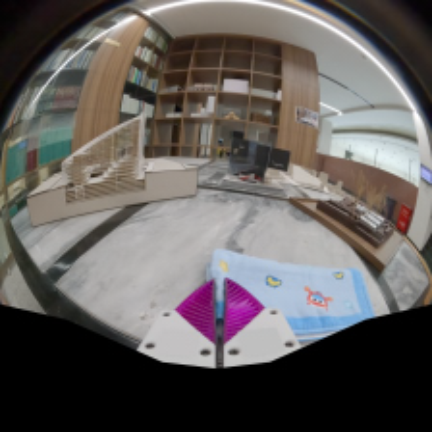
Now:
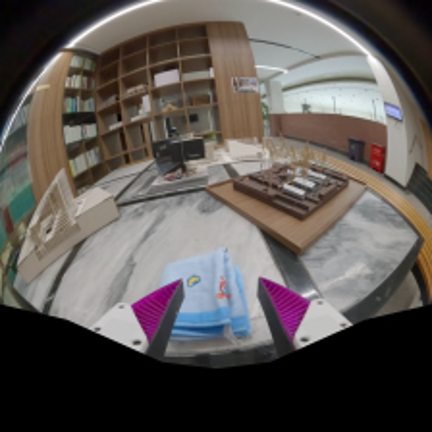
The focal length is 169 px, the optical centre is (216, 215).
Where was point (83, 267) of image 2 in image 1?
[148, 233]
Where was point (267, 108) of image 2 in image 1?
[315, 146]
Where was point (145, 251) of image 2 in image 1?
[251, 239]
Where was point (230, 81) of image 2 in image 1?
[294, 109]
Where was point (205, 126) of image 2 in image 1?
hidden
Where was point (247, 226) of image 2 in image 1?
[342, 242]
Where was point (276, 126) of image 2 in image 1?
[319, 166]
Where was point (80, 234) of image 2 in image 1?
[141, 194]
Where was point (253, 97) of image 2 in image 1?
[312, 131]
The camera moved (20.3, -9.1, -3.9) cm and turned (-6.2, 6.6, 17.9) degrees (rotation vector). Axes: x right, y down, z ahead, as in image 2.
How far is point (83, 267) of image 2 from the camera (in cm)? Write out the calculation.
Match in image 1: (148, 233)
Lens distortion: too large to triangulate
Depth ~ 32.5 cm
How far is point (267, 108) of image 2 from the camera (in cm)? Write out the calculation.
Match in image 1: (315, 146)
Lens distortion: too large to triangulate
Depth ~ 596.4 cm
